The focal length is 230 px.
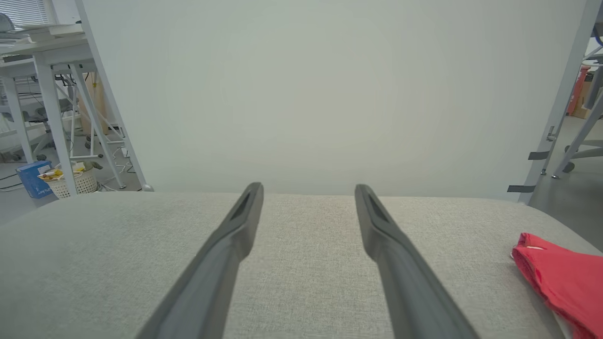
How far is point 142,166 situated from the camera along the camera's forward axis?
816 millimetres

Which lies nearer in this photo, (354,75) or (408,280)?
(408,280)

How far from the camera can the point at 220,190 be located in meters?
0.778

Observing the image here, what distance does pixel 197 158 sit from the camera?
0.745 metres

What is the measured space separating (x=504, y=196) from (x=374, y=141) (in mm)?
380

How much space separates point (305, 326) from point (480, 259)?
0.236 meters

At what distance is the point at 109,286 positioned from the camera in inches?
10.88

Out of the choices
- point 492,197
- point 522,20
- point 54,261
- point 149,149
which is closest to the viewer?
point 54,261

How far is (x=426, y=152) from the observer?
58.9 cm

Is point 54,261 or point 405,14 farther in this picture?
point 405,14

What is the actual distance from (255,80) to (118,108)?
1.594 ft

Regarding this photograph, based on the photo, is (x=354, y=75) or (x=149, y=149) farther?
(x=149, y=149)

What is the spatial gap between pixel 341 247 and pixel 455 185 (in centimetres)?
47.0

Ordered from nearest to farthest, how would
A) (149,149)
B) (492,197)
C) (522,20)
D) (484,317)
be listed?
(484,317), (522,20), (492,197), (149,149)

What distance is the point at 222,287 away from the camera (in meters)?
0.067

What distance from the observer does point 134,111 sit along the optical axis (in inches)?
28.40

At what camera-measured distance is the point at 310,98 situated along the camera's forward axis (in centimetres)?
59.0

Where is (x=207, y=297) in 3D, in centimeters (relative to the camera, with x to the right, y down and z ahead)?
(-2.4, 3.4, 6.1)

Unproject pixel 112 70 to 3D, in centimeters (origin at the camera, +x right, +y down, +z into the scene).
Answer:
(-56.1, -29.7, 67.5)

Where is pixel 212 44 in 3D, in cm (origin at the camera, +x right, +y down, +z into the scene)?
(-22.0, -31.8, 58.2)

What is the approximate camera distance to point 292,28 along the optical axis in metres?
0.531

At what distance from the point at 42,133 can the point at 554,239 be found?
368.2 cm

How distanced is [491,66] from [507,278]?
0.451 metres
